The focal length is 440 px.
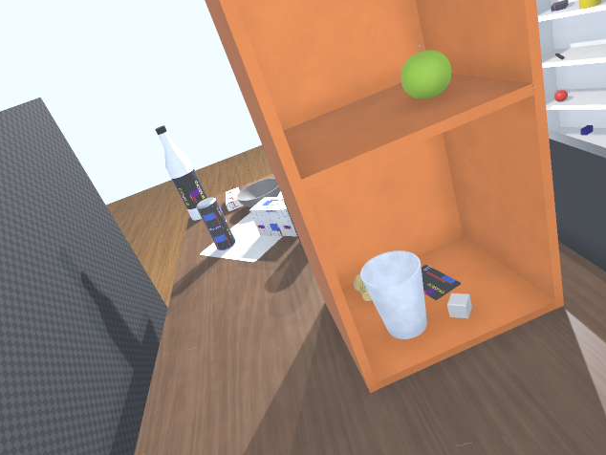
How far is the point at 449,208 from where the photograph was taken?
787 mm

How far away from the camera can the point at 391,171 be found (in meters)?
0.734

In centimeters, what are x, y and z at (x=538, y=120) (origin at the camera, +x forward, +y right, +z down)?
(49.4, 26.5, -12.0)

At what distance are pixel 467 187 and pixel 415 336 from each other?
0.858 ft

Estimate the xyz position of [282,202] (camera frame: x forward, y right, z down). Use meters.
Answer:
(1.082, -0.051, -0.062)

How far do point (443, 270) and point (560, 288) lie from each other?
187 mm

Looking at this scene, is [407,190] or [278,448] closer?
[278,448]

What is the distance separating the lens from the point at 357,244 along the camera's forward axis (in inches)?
30.44

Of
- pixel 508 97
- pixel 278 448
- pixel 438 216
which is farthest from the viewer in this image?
pixel 438 216

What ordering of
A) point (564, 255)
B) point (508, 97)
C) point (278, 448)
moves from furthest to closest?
point (564, 255) > point (278, 448) > point (508, 97)

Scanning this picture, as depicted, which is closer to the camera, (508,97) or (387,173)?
(508,97)

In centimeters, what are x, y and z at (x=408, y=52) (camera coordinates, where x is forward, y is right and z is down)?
(66.5, 16.0, -26.5)

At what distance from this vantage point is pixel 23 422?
2.692 ft

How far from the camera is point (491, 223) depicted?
2.267ft

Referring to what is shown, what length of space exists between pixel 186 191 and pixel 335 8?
2.837 ft

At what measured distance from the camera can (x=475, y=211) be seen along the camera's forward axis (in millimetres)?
729

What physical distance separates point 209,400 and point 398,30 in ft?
2.074

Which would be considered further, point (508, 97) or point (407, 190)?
point (407, 190)

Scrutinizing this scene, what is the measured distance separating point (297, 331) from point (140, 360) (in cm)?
80.1

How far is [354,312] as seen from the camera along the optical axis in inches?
28.87

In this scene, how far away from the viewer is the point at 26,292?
3.150 ft

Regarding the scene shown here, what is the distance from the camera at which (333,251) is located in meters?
0.768

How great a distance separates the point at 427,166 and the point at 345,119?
0.212 m
